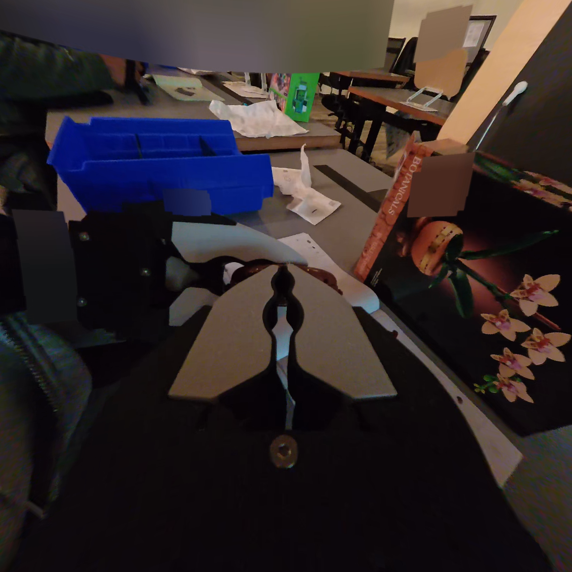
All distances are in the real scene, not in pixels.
So how far is the spot at pixel (9, 319) from the spot at pixel (49, 66)? Round it. Use a full sentence.
The distance of the spot at pixel (9, 319) from the spot at pixel (49, 66) is about 0.79 meters.

Depth reading at the spot at pixel (466, 397)? Round it. Use a full sentence.
The camera sees the spot at pixel (466, 397) at a depth of 0.27 meters.

Which is more close to camera, the spot at pixel (549, 510) or the spot at pixel (443, 72)? Use a full sentence.
Looking at the spot at pixel (549, 510) and the spot at pixel (443, 72), what sits nearer the lens is the spot at pixel (549, 510).

